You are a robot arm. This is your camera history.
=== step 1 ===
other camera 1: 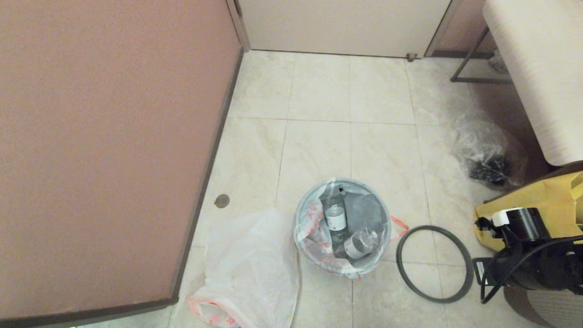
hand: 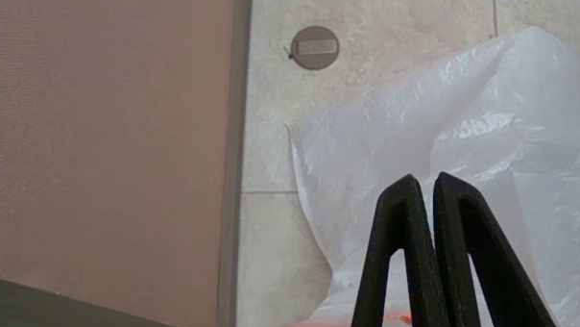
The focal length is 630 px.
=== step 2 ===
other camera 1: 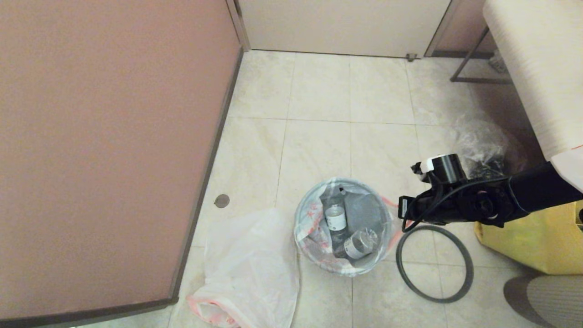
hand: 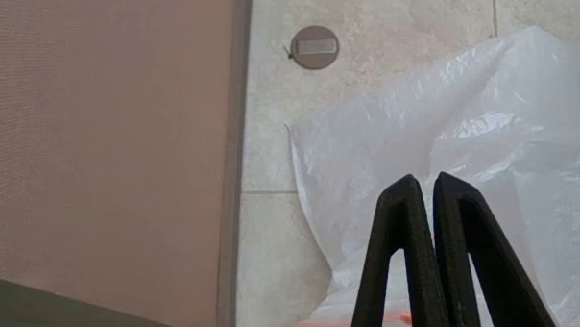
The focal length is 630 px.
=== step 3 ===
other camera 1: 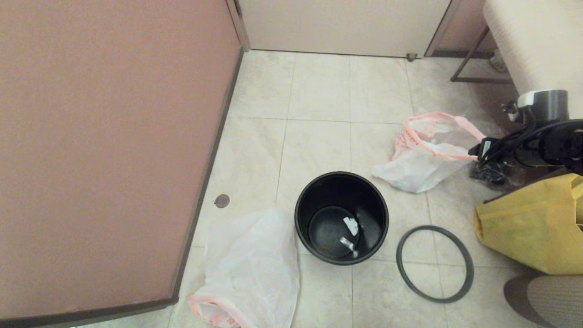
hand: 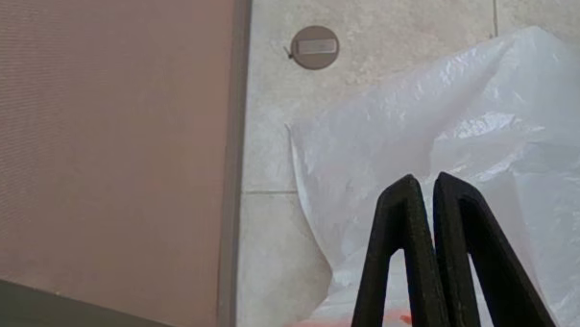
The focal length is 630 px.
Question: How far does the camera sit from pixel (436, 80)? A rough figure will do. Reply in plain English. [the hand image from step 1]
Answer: 66cm from the camera.

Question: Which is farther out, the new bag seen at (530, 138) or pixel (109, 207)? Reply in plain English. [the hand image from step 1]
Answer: The more distant is the new bag seen at (530, 138).

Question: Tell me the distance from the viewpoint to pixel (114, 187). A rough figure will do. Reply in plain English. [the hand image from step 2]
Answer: It's 41cm away.

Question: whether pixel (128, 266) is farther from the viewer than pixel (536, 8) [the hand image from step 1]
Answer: nope

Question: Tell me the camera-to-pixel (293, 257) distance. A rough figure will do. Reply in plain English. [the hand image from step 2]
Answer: 70cm.

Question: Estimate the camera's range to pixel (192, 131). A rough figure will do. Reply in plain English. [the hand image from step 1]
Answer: Roughly 58cm.

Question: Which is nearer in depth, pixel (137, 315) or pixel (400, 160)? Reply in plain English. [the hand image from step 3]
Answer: Pixel (137, 315).

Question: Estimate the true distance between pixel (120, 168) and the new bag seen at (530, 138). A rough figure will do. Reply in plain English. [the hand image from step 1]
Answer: approx 35cm

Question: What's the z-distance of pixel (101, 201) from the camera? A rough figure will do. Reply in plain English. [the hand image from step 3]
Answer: Depth: 39cm.

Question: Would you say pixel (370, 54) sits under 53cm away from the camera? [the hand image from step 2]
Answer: nope

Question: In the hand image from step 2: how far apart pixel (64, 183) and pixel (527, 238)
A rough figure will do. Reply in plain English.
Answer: Around 38cm.

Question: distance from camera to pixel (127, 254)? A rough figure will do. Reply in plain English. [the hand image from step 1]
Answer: Approximately 42cm.

